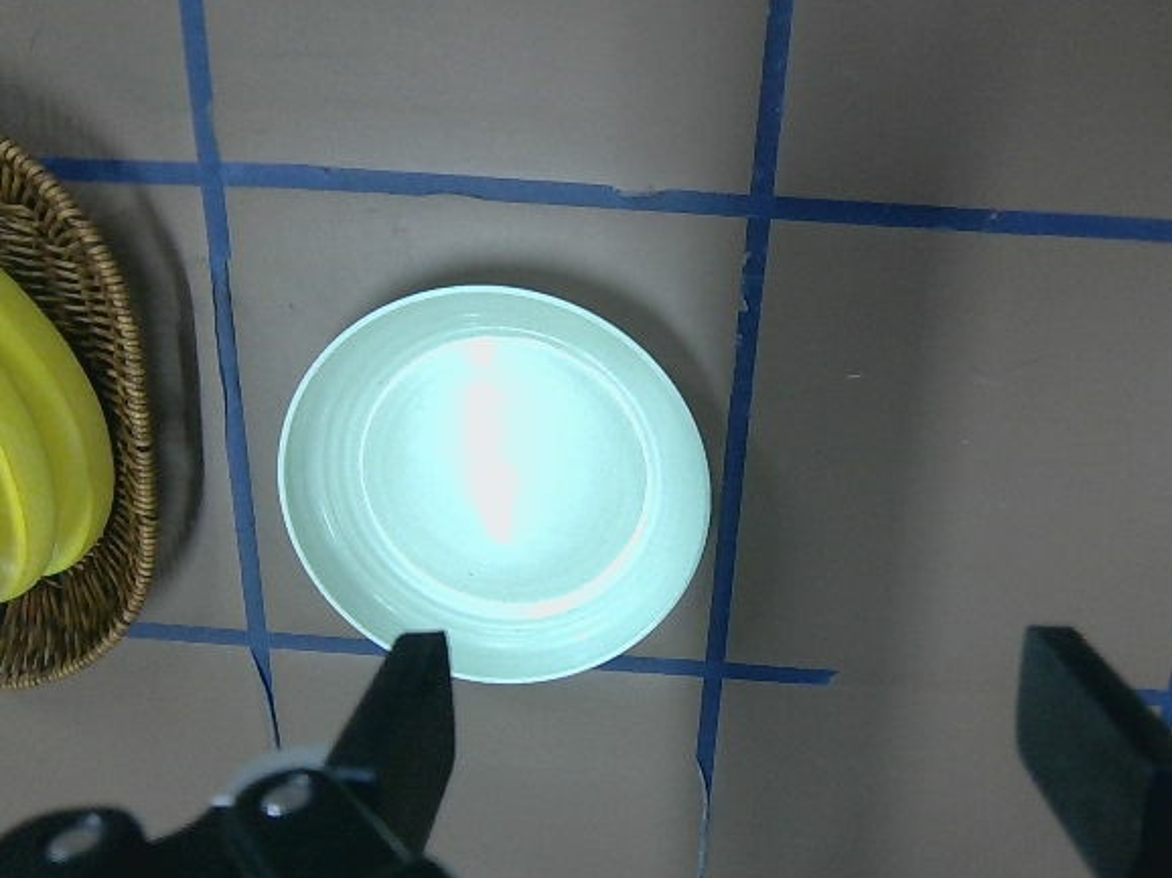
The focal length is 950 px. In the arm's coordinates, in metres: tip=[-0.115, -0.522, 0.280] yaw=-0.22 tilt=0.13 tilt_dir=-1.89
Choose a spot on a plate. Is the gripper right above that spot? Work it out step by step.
Plate: at (493, 465)
Spot straight below the gripper: (711, 310)
Gap right in the picture ≈ -0.102 m
Gap up in the picture ≈ -0.072 m
Picture right, in the arm's axes = (cos(yaw), sin(yaw)) = (cos(-0.22), sin(-0.22)) = (0.976, -0.218)
Picture up, in the arm's axes = (-sin(yaw), cos(yaw)) = (0.218, 0.976)
Move = gap right * picture right + gap up * picture up = -0.102 * (0.976, -0.218) + (-0.072) * (0.218, 0.976) = (-0.115, -0.048) m
Goal = tip + move = (-0.115, -0.522) + (-0.115, -0.048) = (-0.230, -0.570) m
Length of the move = sqrt((-0.115)^2 + (-0.048)^2) = 0.125 m
Lined up (within 0.02 m)? 0.125 >= 0.02, so no
